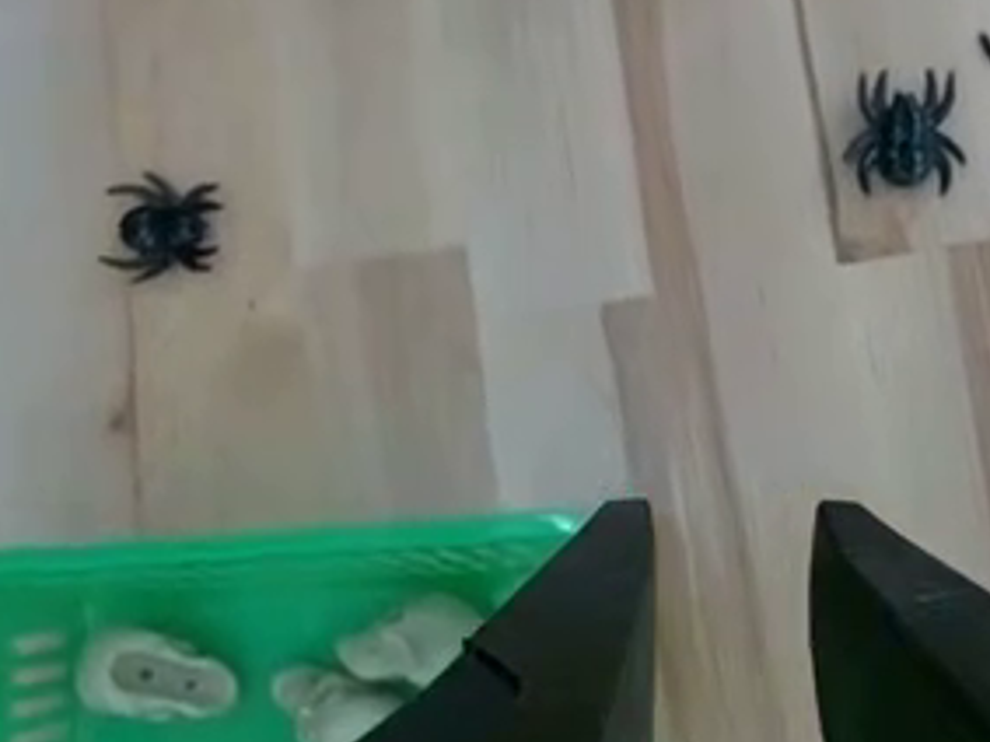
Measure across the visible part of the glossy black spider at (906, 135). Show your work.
True span: about 2.3 cm
Endpoints: (904, 185), (908, 91)
Apparent span = sqrt((908 - 904)^2 + (185 - 91)^2) = 94 px
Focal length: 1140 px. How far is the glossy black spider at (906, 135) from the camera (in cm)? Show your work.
Depth = focal length * true span / apparent span = 1140 * 2.3 / 94 = 27.9 cm
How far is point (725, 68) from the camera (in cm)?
27.4
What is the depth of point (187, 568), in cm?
22.6
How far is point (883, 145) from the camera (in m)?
0.266
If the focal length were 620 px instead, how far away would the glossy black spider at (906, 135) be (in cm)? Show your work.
Depth = focal length * true span / apparent span = 620 * 2.3 / 94 = 15.2 cm
